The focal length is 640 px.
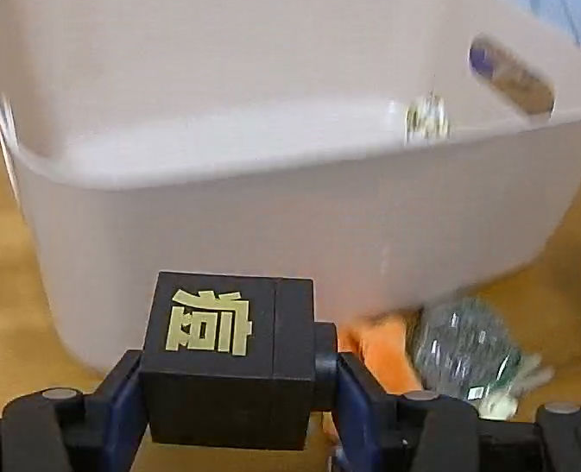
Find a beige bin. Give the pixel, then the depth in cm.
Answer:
(286,202), 21.3 cm

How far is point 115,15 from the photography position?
0.344 m

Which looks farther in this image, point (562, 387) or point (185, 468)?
point (562, 387)

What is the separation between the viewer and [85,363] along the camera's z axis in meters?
0.257

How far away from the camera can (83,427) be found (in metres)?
0.105

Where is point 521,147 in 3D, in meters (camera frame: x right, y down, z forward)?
(0.095, -0.036, 0.250)

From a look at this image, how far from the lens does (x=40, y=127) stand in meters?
0.351

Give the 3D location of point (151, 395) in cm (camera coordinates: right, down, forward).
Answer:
(-2.9, 3.4, 13.3)

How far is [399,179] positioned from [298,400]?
0.376 ft

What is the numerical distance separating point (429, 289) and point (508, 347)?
49 mm

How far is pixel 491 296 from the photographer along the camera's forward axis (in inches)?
13.42

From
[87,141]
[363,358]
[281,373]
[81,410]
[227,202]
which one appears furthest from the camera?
[87,141]

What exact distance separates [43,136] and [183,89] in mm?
93

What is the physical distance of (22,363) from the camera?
10.53 inches

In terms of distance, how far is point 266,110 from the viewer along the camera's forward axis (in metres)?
0.429

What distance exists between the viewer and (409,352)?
28.1 cm

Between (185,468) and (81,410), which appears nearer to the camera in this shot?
(81,410)

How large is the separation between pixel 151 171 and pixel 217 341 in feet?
0.842
